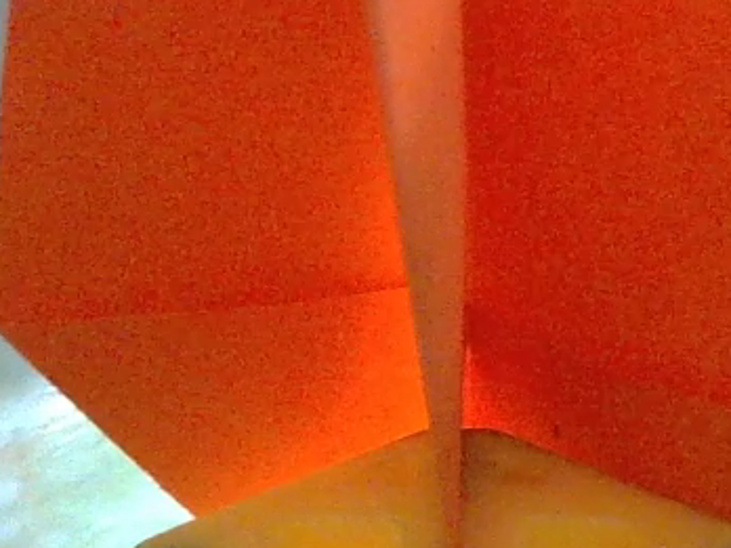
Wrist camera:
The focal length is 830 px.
Operator: Which way is the thin bright orange paper sheet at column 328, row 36 from the gripper, left or right? Reply in plain English.
Robot: The thin bright orange paper sheet lies to the gripper's left.
Operator: Is it an upward or downward move in the gripper's image to point at the thin bright orange paper sheet? Reply in plain English.
Robot: In the wrist camera image, pointing straight at the thin bright orange paper sheet requires the gripper to move up.
Operator: The thin bright orange paper sheet is how far from the camera? I need it in centimeters. Round it. Reply in plain English.
Robot: The estimated depth of the thin bright orange paper sheet from the camera is 8 cm.
